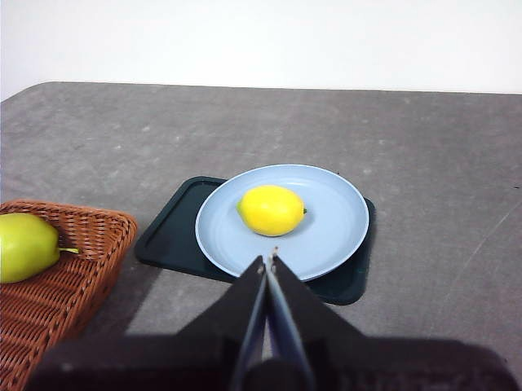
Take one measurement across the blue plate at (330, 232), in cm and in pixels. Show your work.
Actual size ~ 19.5 cm
Opposite edges: (197, 215), (367, 227)
Size in pixels = sqrt((367 - 197)**2 + (227 - 215)**2) = 170 px
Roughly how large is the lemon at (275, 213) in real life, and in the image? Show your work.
Actual size ~ 6.5 cm
Opposite edges: (251, 189), (292, 230)
Size in pixels = sqrt((292 - 251)**2 + (230 - 189)**2) = 58 px
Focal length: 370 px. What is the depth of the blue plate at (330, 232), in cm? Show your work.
Depth = focal length * actual size / size in pixels = 370 * 19.5 / 170 = 42.4 cm
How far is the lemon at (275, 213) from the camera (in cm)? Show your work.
Depth = focal length * actual size / size in pixels = 370 * 6.5 / 58 = 41.5 cm
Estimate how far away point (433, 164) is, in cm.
52.6
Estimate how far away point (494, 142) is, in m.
0.554
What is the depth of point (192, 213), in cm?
48.3
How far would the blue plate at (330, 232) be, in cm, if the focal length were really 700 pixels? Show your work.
Depth = focal length * actual size / size in pixels = 700 * 19.5 / 170 = 80.3 cm
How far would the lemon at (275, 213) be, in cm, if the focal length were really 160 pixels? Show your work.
Depth = focal length * actual size / size in pixels = 160 * 6.5 / 58 = 17.9 cm
